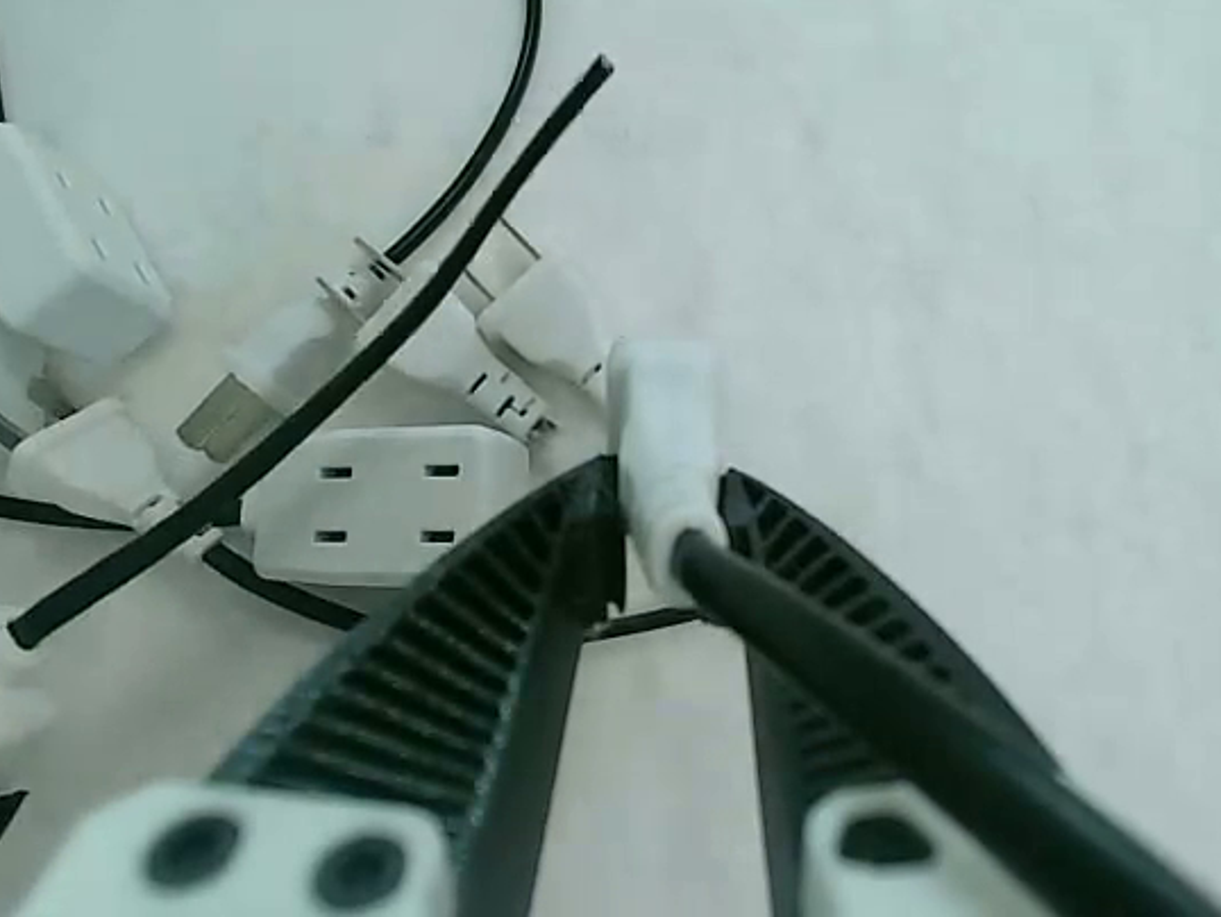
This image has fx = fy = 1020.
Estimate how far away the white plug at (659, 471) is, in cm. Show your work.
Physical span: about 1.2 cm
Opposite edges: (621, 474), (721, 467)
Span in pixels = sqrt((721 - 621)^2 + (474 - 467)^2) = 100 px
Distance = focal length * physical span / span in pixels = 1020 * 1.2 / 100 = 12.2 cm
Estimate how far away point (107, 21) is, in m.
0.248
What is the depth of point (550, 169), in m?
0.222
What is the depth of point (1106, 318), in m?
0.198
